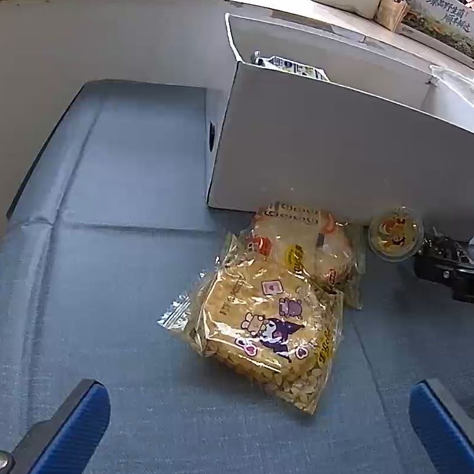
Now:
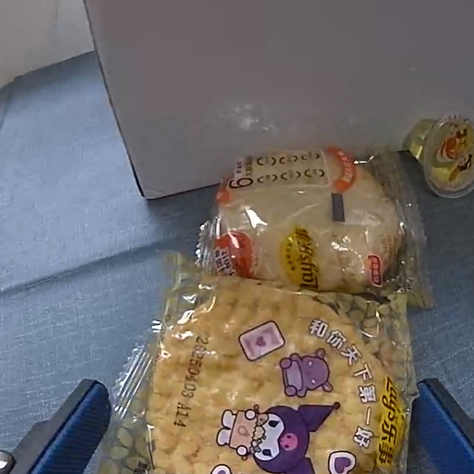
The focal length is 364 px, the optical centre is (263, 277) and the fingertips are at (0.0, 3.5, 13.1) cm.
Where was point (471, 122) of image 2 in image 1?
[410, 216]
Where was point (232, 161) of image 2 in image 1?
[267, 201]
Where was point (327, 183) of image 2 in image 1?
[318, 227]
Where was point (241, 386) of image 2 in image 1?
[258, 304]
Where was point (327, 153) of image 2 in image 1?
[322, 212]
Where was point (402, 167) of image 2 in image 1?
[362, 232]
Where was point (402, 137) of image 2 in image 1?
[368, 217]
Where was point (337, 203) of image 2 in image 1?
[320, 239]
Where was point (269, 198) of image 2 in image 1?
[284, 225]
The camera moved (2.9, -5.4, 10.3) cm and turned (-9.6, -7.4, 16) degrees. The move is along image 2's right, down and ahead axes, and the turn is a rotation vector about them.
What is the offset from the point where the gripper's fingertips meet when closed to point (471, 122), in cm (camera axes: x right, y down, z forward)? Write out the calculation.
Match in image 1: (410, 216)
Lens distortion: too large to triangulate
Depth by eye ≈ 14.7 cm
Right of the camera ≈ 10.3 cm
Down from the camera ≈ -7.7 cm
From the fingertips = (right, down, depth) − fingertips = (10.3, -7.7, 14.7) − (0.0, 3.5, 13.1) = (10.3, -11.2, 1.6) cm
Would closing now pinch that exact spot? no
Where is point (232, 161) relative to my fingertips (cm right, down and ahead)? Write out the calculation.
Match in image 1: (267, 201)
Lens distortion: small
Corrected for the turn = (267, 201) rotated by (9.6, 7.4, -16) degrees = (284, 130)
Shift in x = 284 − 232 = 52 px
Pixels from centre = 284 − 263 = 21 px
Depth = (focal length × move right − pixels from centre × move ahead) / shift = (364 × 2.9 − 21 × 10.3) / 52 = (1055.6 − 216.3) / 52 = 839.3 / 52 = 16.1 cm
Right of the camera ≈ -1.4 cm
Down from the camera ≈ -5.4 cm
From the fingertips = (right, down, depth) − fingertips = (-1.4, -5.4, 16.1) − (0.0, 3.5, 13.1) = (-1.4, -8.9, 3.0) cm
Would closing now pinch that exact spot? no
